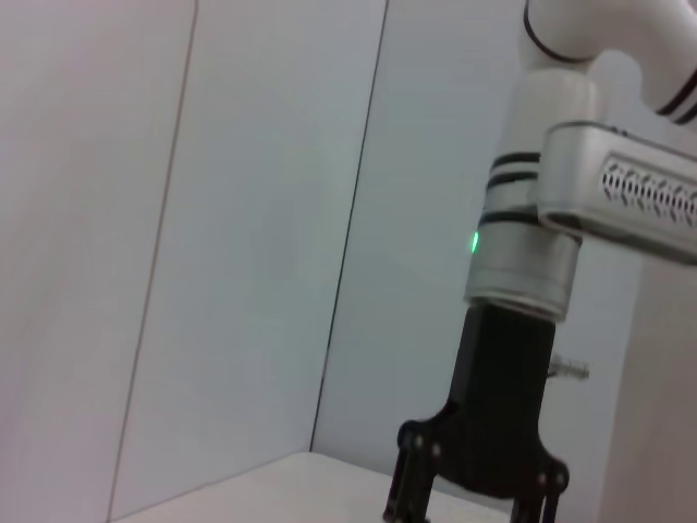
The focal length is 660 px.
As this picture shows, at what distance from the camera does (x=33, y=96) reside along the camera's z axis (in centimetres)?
44.1

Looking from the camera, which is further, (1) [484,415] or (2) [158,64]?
(2) [158,64]

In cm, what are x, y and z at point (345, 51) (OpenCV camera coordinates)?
(0.6, -26.8, 83.8)

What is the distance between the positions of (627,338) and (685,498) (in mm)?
577

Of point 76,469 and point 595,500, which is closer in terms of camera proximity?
point 76,469

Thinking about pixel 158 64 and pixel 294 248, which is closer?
pixel 158 64

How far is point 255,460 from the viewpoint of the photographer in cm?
81.2

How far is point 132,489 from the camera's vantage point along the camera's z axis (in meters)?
0.611

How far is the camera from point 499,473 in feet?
1.265

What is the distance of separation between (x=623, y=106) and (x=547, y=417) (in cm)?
40.6

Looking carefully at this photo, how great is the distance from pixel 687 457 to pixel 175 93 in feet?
3.714

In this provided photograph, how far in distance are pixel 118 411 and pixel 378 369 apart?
424 mm

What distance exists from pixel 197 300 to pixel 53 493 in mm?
210

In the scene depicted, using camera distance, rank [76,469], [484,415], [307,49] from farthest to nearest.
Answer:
[307,49], [76,469], [484,415]

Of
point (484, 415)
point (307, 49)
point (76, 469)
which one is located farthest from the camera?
point (307, 49)

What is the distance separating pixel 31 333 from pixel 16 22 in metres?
0.212

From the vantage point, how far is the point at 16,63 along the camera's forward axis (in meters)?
0.425

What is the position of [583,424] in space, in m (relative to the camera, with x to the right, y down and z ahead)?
(0.309, 0.204, 0.854)

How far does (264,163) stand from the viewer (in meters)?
0.720

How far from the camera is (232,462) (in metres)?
0.763

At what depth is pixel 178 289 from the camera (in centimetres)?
62.3

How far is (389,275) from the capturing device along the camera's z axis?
0.917 metres

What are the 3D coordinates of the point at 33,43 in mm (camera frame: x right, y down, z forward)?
(-199, -143, 433)
